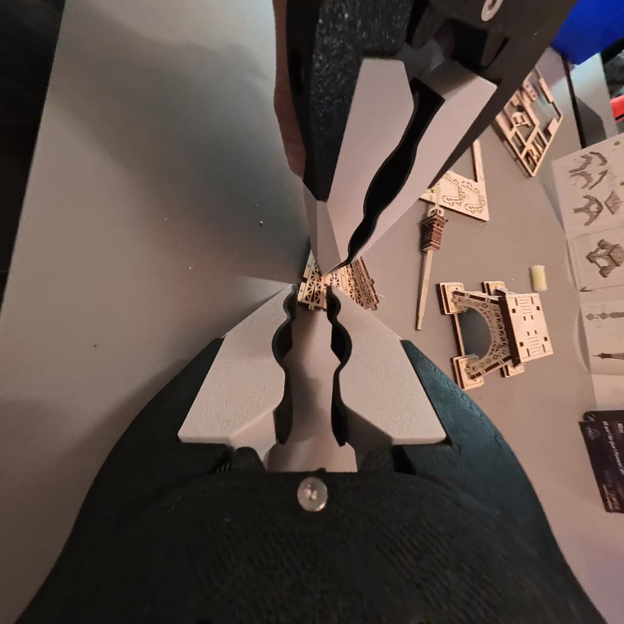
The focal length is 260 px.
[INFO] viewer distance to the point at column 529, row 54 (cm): 8.6
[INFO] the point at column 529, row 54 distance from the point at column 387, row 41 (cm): 6.1
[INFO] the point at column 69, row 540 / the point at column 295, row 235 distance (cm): 15.0
